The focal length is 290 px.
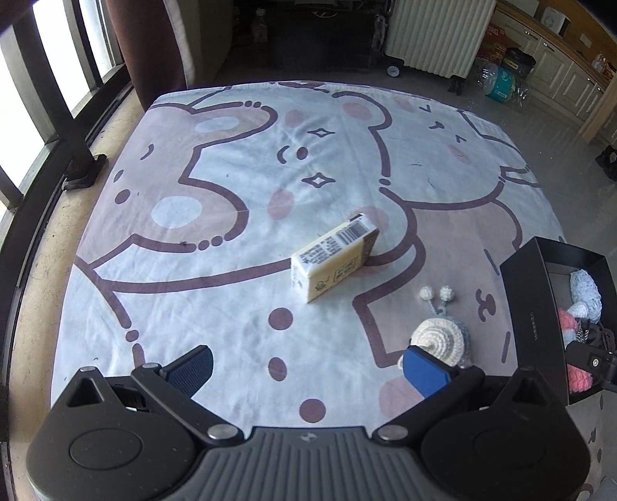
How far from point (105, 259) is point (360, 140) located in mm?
356

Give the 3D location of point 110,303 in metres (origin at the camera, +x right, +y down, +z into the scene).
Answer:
(-0.199, 0.022, 0.242)

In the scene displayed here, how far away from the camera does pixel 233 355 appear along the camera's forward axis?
0.754ft

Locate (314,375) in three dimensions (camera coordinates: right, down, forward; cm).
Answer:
(0.6, 7.7, 22.7)

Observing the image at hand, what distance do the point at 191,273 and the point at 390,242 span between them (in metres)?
0.20

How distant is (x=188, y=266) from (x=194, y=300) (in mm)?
37

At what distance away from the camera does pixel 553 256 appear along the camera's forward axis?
25.5 cm

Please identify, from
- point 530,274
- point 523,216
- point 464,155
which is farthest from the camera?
point 464,155

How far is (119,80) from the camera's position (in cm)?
39.5

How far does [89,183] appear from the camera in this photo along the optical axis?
0.37 meters

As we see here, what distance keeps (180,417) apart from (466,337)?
8.21 inches

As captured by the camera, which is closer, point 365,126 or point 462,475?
point 462,475

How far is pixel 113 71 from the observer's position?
379 mm

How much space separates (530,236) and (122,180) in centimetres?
57.4

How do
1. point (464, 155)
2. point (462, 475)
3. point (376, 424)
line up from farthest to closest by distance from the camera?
1. point (464, 155)
2. point (376, 424)
3. point (462, 475)

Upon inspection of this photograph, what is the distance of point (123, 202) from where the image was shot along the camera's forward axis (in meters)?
0.29

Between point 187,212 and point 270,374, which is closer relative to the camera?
point 270,374

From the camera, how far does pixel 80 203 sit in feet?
1.18

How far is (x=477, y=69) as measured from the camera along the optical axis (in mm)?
857

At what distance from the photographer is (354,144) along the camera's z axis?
351mm

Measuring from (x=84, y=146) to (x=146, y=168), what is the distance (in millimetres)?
193

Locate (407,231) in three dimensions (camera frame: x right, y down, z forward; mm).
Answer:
(107, -53, 293)
